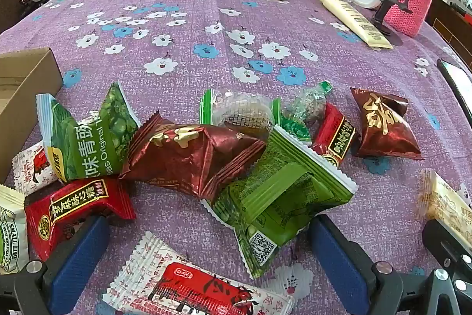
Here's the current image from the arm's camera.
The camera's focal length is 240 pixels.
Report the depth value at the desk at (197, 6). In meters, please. 0.264 m.
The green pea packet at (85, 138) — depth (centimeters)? 9.6 cm.
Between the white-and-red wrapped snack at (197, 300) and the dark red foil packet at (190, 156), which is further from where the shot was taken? The dark red foil packet.
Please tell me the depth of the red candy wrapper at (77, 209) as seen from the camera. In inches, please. 3.9 in.
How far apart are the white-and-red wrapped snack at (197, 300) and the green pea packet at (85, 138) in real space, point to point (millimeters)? 83 mm.
